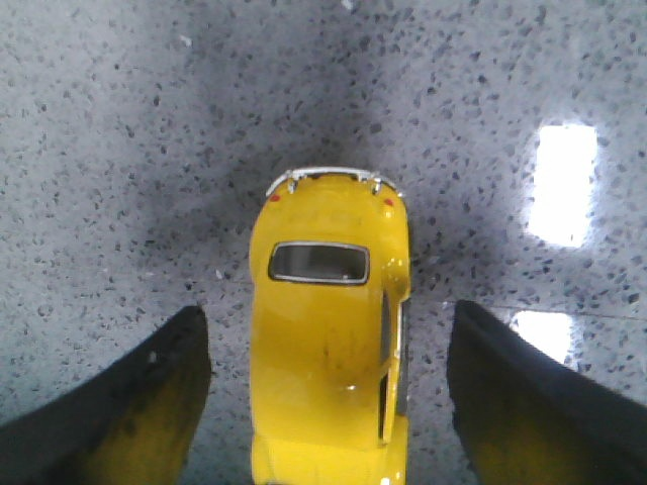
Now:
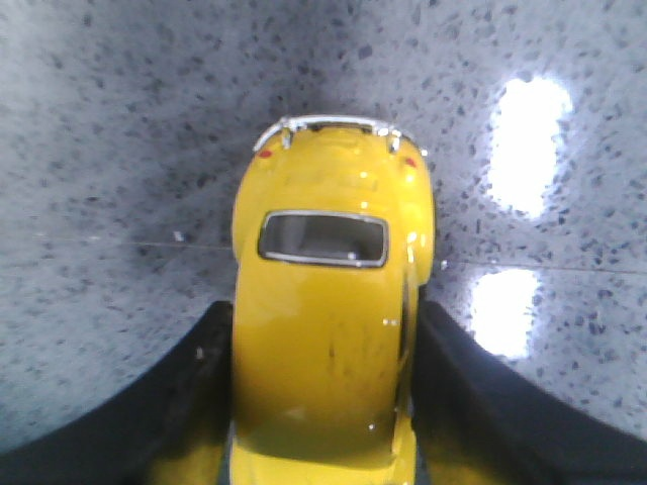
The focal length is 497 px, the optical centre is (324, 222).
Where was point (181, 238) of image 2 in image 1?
[221, 276]
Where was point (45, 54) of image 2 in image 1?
[121, 126]
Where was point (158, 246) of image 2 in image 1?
[201, 282]
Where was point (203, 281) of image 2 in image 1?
[237, 313]
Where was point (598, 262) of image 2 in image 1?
[576, 306]
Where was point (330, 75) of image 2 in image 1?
[347, 145]
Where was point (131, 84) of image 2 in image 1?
[188, 150]
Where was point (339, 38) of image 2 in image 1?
[354, 117]
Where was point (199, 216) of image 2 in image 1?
[237, 258]
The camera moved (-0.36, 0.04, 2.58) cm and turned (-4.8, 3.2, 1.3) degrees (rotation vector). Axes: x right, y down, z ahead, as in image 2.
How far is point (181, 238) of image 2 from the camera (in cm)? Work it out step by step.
In image 1: (221, 276)
Lens distortion: small
Without the rotation = (221, 276) rotated by (4.8, -3.2, -1.3) degrees = (193, 237)
Disparity in x = 193 - 181 = 12 px
Pixels from centre = 193 - 324 = -131 px
Depth = (focal length * move right - pixels from centre * move ahead) / disparity = (497 * (-0.36) - (-131) * 2.58) / 12 = (-178.92 - (-337.98)) / 12 = 159.06 / 12 = 13.3 cm
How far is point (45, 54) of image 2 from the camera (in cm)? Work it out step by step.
In image 1: (121, 126)
Lens distortion: small
Without the rotation = (121, 126) rotated by (4.8, -3.2, -1.3) degrees = (81, 84)
Disparity in x = 81 - 45 = 36 px
Pixels from centre = 81 - 324 = -243 px
Depth = (focal length * move right - pixels from centre * move ahead) / disparity = (497 * (-0.36) - (-243) * 2.58) / 36 = (-178.92 - (-626.94)) / 36 = 448.02 / 36 = 12.4 cm
